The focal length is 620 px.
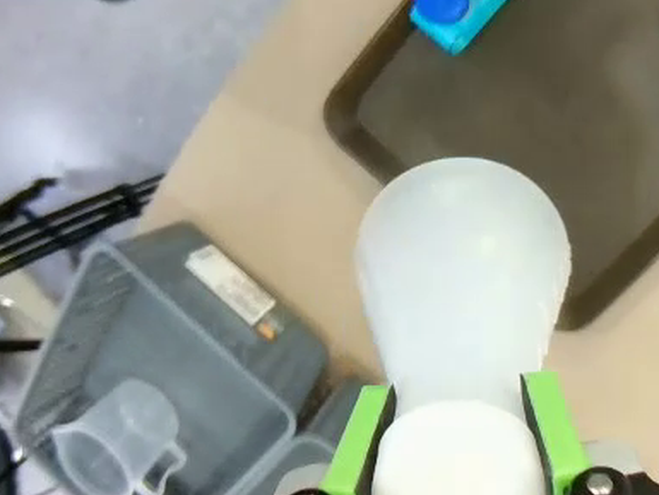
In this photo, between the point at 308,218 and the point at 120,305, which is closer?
the point at 308,218

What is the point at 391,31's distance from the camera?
0.466m

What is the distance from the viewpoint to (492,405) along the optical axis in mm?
121

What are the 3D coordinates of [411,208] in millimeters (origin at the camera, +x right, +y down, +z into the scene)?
(27, -13, 205)

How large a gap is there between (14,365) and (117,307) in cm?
174.8

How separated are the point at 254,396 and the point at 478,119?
1.169 ft

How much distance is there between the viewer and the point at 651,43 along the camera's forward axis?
0.424 meters

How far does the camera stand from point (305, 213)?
0.564m

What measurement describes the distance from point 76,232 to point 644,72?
3.960ft

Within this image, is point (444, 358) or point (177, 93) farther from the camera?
point (177, 93)

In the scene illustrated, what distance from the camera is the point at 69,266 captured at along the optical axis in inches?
72.44

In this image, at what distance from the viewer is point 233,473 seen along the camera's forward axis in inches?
25.79

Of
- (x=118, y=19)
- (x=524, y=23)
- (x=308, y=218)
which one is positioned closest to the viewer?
(x=524, y=23)

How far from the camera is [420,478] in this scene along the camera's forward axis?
4.66 inches

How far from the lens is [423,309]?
167mm

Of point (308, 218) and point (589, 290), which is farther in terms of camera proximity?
point (308, 218)

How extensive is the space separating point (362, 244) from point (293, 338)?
0.358m

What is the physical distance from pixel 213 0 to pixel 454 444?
153.4 cm

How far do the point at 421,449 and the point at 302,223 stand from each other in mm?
456

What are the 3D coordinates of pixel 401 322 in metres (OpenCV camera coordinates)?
(0.020, 0.021, 0.169)

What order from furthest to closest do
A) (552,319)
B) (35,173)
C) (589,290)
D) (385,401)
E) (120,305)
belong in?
(35,173), (120,305), (589,290), (552,319), (385,401)

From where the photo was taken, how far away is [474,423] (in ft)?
0.386

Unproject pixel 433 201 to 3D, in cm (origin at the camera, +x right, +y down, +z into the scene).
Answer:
(3.4, -1.5, 20.3)
